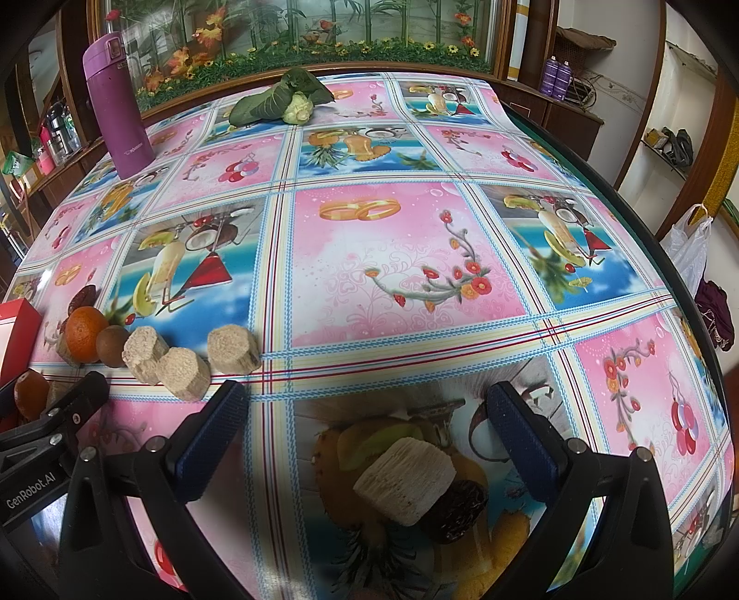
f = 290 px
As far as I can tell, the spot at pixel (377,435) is 0.104 metres from the camera.
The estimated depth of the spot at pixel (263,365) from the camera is 0.121 metres.
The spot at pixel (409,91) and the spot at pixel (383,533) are 0.497 metres apart.
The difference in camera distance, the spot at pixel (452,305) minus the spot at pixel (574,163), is -0.132 metres.
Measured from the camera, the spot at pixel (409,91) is 0.346 metres away.
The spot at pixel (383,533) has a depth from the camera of 0.080 metres.
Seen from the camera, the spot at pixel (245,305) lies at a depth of 0.139 metres.
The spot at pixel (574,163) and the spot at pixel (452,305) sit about 0.334 metres from each other.
